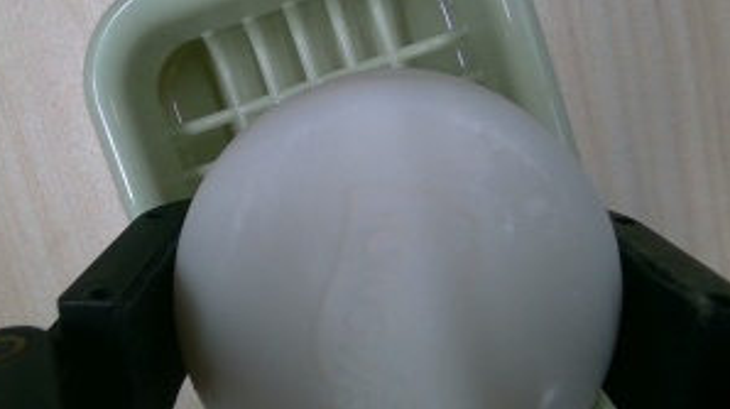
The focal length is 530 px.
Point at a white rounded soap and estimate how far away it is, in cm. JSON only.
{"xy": [398, 265], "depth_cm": 6.5}
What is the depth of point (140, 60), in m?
0.097
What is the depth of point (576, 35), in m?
0.126
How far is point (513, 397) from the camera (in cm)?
6.8
